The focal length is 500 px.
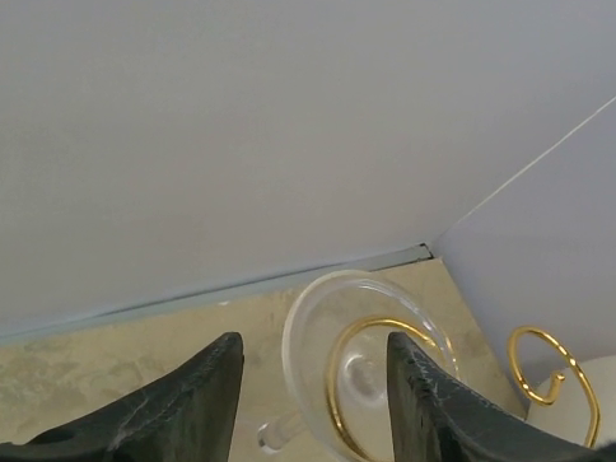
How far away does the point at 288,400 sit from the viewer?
1.697ft

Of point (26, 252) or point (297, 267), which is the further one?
point (297, 267)

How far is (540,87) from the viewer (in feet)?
1.634

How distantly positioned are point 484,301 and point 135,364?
55.1 centimetres

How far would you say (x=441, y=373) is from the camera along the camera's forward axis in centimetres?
10.5

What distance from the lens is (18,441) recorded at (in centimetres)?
38.0

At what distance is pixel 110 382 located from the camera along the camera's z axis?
0.438 meters

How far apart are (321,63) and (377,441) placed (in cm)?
24.7

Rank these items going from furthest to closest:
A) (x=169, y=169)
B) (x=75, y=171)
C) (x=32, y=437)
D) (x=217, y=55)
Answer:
(x=32, y=437) → (x=169, y=169) → (x=75, y=171) → (x=217, y=55)

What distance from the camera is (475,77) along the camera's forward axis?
0.422 m

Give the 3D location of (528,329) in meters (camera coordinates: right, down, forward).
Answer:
(0.331, 0.146, 0.712)

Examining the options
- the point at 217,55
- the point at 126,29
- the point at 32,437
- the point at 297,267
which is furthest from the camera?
the point at 297,267

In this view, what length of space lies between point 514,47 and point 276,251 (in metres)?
0.314

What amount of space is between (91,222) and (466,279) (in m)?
0.617

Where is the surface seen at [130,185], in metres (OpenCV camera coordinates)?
(-0.119, -0.030, 0.344)

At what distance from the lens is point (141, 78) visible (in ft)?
0.884

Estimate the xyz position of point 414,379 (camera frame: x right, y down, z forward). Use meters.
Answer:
(0.022, 0.031, 0.100)

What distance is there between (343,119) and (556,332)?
20.42 inches

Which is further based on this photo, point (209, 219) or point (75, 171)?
point (209, 219)

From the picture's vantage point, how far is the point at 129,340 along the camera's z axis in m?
0.468

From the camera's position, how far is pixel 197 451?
9.6cm

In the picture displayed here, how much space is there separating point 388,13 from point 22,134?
0.218 metres

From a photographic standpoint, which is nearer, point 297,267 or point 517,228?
point 297,267
